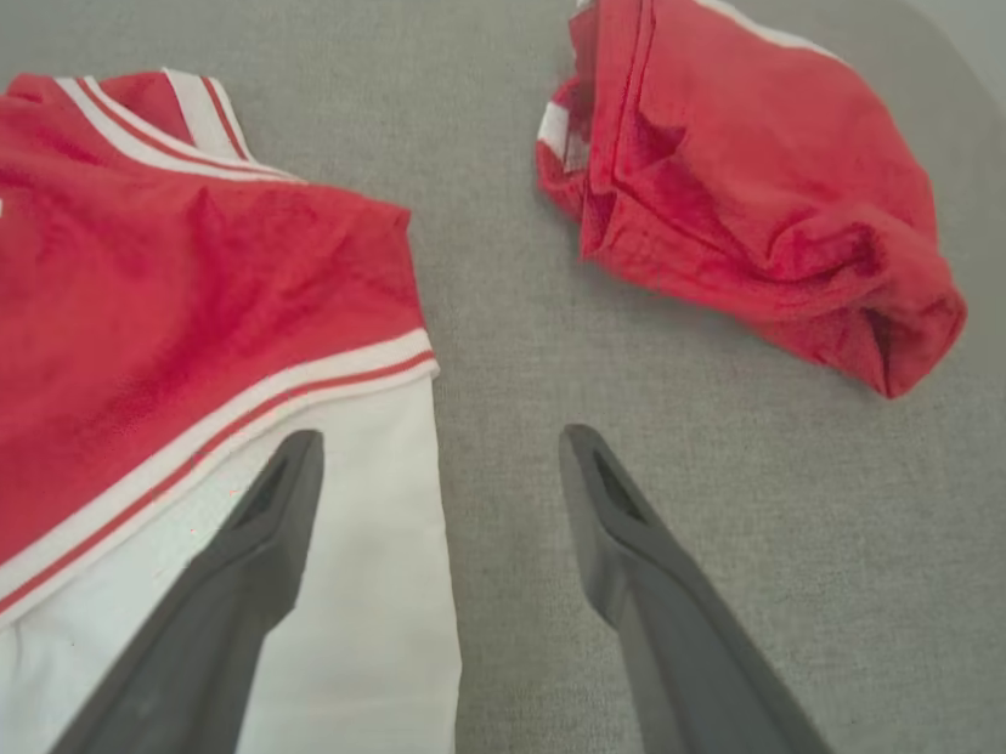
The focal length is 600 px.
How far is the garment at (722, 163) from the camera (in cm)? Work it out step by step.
True size ≈ 16.1 cm
Edges: (574, 76), (966, 308)
Apparent size = √((966 − 574)² + (308 − 76)²) = 456 px
Depth = focal length × true size / apparent size = 600 × 16.1 / 456 = 21.2 cm
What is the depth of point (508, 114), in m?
0.275
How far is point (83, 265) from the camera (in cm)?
19.8
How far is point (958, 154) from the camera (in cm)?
31.1
